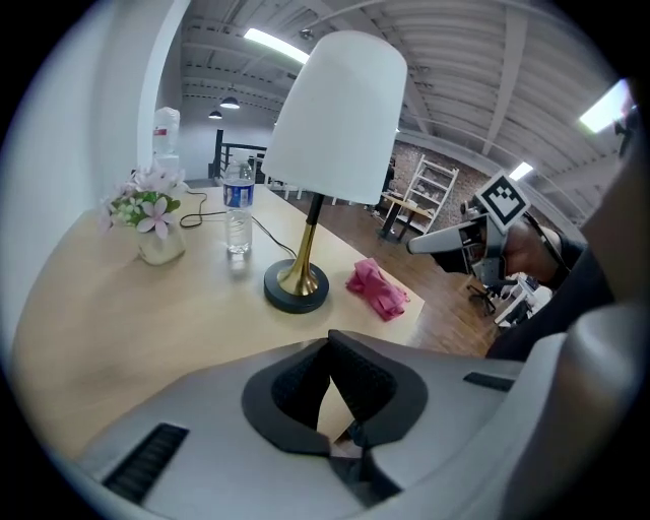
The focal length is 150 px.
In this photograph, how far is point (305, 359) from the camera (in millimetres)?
75

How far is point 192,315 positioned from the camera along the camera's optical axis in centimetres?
19.1

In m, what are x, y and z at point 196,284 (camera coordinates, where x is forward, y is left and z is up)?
(0.236, 0.245, -0.050)

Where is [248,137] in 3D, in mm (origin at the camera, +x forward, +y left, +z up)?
(3526, 2293, 3573)

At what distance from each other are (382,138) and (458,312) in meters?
2.380

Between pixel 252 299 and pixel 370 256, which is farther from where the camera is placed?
pixel 370 256

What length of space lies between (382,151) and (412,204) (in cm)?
287.3

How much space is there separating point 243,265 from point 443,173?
4.943 meters

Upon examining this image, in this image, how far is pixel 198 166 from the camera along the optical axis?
2.930 metres

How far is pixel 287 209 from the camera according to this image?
646mm

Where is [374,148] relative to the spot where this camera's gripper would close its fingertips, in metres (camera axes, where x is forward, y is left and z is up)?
(0.015, -0.038, 0.159)

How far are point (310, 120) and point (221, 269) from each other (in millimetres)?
309

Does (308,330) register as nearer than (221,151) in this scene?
Yes

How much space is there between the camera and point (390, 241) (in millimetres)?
2794

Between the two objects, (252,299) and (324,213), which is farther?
(324,213)

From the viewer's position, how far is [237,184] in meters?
0.247

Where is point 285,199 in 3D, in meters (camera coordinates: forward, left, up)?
(3.069, 0.851, 1.250)

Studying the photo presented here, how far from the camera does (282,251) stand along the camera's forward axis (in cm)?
39.6

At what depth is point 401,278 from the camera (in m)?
1.883

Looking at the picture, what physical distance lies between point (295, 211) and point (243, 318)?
0.521 meters

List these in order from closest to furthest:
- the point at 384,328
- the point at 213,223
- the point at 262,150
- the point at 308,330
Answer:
the point at 308,330
the point at 384,328
the point at 213,223
the point at 262,150

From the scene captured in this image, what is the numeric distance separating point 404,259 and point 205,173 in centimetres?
514.9

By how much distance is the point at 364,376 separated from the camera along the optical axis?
2.70 inches

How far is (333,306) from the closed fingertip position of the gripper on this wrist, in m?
0.193

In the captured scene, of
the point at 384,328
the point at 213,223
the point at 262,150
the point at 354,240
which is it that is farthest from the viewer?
the point at 262,150

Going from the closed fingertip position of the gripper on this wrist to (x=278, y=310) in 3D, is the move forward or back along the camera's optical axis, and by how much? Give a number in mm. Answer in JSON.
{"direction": "forward", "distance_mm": 146}

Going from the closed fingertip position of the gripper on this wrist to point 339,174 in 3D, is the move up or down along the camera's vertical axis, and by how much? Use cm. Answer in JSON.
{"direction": "up", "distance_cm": 12.9}
